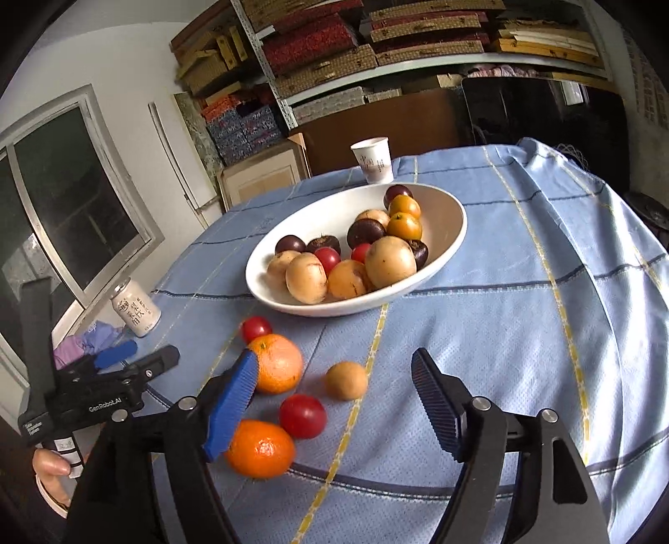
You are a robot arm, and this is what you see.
[request] The surface at (441, 493) is it farther from camera than the surface at (248, 340)?
[reply] no
[request] depth from camera for the surface at (431, 144)
Use centimeters.
[reply] 105.7 centimeters
[request] Need to know the nearer one: the surface at (501, 114) or the surface at (121, 267).
[reply] the surface at (501, 114)
[request] Any idea how far the surface at (248, 340) is from the surface at (501, 114) in centimeters?
[reply] 128.6 centimeters
[request] Please give distance of the surface at (431, 144) from the surface at (121, 267). Use centimeters.
[reply] 173.7 centimeters
[request] Could you tell me how far apart the surface at (139, 345) and the surface at (441, 493) really are in centimeters?
[reply] 44.8 centimeters
[request] From the camera, how far is the surface at (544, 329) in centimeters?
[reply] 14.7 centimeters
